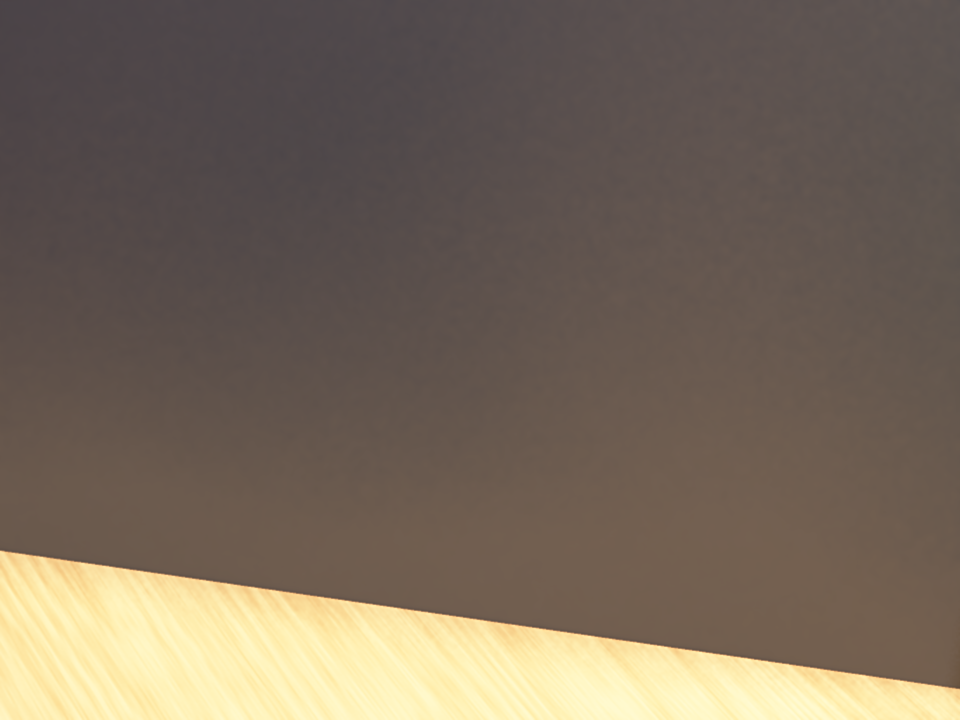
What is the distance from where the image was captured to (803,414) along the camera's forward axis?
44.8 centimetres

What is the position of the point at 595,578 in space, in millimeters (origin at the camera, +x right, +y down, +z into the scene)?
(28, 54, 490)

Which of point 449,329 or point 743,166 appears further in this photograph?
point 449,329

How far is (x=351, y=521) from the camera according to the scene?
1.626 feet

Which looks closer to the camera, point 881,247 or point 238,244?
point 881,247

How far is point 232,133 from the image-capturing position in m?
0.435

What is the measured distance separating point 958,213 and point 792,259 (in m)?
0.036

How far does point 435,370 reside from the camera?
462 millimetres

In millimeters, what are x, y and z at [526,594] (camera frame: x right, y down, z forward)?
(12, 59, 498)

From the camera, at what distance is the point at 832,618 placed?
18.97 inches

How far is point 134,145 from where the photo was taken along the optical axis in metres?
0.442

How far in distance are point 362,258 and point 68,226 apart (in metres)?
0.070

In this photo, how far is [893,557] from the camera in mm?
467

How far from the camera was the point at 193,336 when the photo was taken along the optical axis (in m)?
0.471

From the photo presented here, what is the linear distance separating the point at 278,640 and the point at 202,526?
0.115ft

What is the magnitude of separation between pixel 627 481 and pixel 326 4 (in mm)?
135

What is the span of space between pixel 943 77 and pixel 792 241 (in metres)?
0.049

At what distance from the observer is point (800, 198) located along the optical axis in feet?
1.363

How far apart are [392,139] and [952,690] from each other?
0.640ft

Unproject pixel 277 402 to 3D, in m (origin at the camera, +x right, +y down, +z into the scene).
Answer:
(-0.049, 0.010, 0.478)
